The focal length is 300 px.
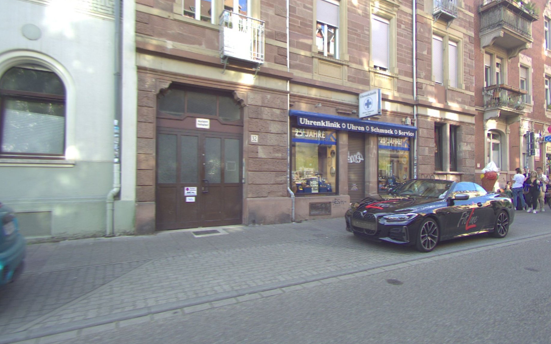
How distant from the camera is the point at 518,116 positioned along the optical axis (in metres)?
15.9

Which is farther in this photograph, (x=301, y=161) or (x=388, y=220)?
(x=301, y=161)

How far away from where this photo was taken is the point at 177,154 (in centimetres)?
747

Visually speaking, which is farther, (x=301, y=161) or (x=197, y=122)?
(x=301, y=161)

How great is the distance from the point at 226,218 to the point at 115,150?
3.10m

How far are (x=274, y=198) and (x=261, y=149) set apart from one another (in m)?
1.39

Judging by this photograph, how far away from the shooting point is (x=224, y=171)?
8.13 m

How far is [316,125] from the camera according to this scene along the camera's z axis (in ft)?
30.2

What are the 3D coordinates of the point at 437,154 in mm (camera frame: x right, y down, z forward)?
(7032, -743, 12788)

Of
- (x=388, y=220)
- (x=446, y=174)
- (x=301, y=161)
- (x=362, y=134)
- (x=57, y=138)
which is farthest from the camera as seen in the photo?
(x=446, y=174)

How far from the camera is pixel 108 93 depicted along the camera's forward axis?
6.64m

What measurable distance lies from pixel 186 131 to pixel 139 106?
4.05 feet

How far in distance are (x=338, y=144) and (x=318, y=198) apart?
193 cm

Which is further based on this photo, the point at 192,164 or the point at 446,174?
the point at 446,174

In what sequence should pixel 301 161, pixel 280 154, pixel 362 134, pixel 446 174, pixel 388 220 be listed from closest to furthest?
pixel 388 220
pixel 280 154
pixel 301 161
pixel 362 134
pixel 446 174

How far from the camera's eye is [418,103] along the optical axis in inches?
461

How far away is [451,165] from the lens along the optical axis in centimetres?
1315

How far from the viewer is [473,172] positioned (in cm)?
1376

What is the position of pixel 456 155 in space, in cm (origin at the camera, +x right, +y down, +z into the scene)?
(804, -70, 1306)

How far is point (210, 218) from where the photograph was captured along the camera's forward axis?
784 cm

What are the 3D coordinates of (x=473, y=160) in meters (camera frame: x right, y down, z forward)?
(9.31, -0.51, 13.78)

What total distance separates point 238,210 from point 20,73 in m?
7.66

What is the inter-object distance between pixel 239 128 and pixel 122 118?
9.41 feet
